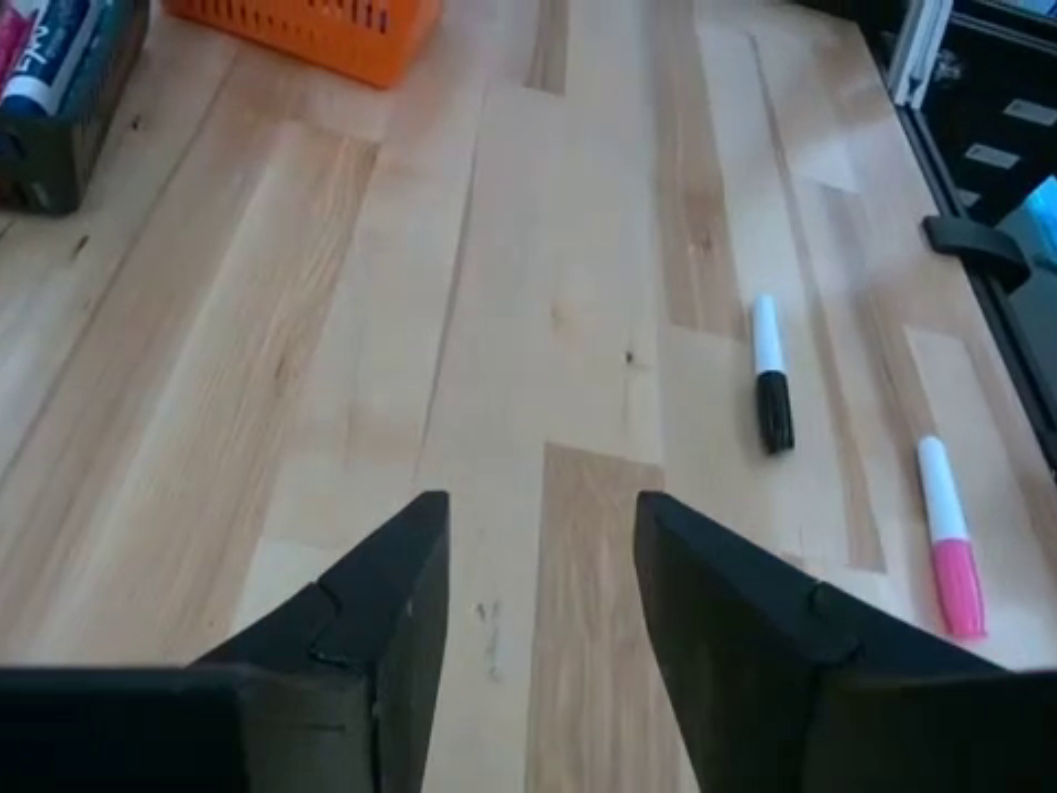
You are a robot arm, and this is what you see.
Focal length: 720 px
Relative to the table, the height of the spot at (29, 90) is 3 centimetres.
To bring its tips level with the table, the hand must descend 11 centimetres.
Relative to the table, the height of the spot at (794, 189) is 0 centimetres.
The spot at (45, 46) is 3 centimetres above the table.
